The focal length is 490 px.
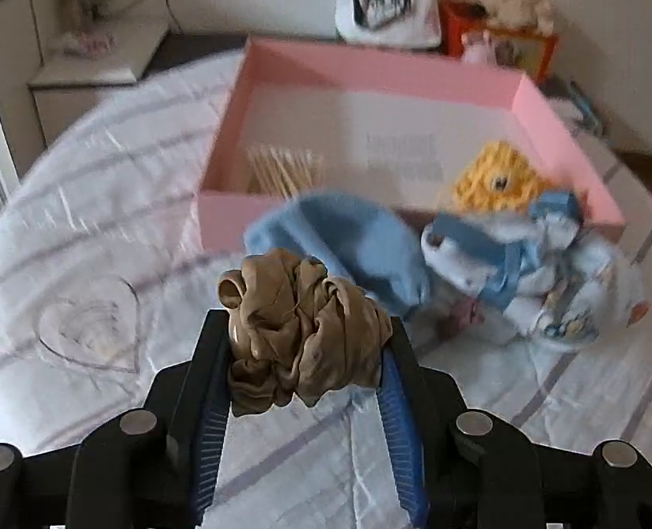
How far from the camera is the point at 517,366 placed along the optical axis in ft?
0.972

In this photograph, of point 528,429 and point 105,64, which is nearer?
point 528,429

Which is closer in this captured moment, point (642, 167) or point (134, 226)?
point (134, 226)

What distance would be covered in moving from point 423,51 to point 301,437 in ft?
4.796

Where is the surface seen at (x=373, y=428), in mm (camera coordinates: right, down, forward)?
(26, 90, 260)

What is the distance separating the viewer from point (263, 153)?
423 mm

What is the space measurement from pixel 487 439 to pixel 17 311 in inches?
12.30

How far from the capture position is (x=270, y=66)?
519mm

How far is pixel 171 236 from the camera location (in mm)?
342

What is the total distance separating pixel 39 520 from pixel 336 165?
385mm

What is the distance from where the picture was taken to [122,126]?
0.437 meters

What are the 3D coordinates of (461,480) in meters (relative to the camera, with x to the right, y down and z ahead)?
(0.022, 0.035, 0.073)

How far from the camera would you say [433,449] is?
0.078 meters

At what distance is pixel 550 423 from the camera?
269mm

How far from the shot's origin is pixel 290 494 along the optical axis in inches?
9.00

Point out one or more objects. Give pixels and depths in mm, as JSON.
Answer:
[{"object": "pink box", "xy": [377, 70], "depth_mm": 522}, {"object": "bed", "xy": [299, 505], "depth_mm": 225}]

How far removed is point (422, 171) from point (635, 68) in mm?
1923

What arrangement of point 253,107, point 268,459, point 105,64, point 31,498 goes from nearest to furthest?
point 31,498, point 268,459, point 253,107, point 105,64
